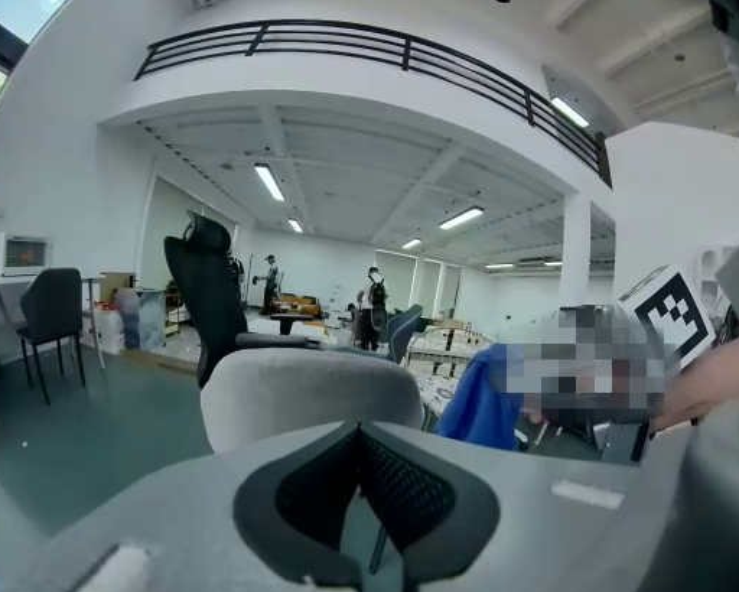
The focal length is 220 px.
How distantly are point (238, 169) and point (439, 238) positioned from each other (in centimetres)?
454.0

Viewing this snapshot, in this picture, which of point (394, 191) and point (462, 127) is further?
point (394, 191)

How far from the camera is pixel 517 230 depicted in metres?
3.941

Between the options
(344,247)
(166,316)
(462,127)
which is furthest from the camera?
(344,247)

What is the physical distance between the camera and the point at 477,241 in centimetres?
521.7

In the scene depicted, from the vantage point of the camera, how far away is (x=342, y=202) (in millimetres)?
4300

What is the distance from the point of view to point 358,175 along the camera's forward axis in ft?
10.324

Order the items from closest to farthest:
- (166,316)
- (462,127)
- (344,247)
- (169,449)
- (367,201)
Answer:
1. (169,449)
2. (462,127)
3. (166,316)
4. (367,201)
5. (344,247)

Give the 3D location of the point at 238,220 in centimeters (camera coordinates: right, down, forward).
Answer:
(-320.7, -196.0, 483.0)

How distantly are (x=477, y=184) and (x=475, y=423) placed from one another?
3.416 meters

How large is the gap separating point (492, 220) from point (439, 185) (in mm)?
1506

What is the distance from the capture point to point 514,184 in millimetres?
2513

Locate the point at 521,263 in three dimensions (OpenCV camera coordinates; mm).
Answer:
(4148, -952, 5393)

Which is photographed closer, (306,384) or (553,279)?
(306,384)

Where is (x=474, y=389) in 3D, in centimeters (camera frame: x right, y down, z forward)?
(10.1, 8.7, 18.7)

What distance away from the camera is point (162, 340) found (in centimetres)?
219.9

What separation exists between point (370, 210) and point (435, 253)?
212.6 centimetres

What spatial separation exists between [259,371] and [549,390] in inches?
10.58

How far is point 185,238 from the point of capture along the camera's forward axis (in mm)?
686

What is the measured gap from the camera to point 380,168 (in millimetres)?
2857

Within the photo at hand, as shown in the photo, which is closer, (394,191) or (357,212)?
(394,191)

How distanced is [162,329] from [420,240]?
17.431ft

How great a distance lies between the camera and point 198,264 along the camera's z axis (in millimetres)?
767
